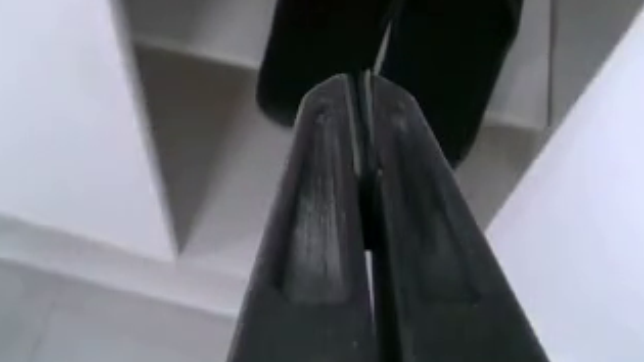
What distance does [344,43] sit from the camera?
0.504 meters

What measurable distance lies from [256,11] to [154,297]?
1.425 feet

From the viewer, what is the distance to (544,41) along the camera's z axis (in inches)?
19.57

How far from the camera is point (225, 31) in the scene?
20.34 inches

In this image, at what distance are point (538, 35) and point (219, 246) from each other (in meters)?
0.386

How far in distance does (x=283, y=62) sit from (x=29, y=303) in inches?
20.00

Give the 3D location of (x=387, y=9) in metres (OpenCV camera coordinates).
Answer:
(0.050, -0.131, 0.502)

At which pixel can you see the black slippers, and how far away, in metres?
(385, 1), 0.500 metres

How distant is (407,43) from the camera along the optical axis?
0.479m

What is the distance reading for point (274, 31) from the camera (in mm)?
507

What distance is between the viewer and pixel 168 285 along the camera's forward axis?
82.0 centimetres

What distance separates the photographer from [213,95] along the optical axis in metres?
0.790

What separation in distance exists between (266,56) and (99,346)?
18.60 inches

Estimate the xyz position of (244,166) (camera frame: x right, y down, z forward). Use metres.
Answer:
(-0.088, -0.017, 0.755)

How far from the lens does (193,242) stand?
27.99 inches
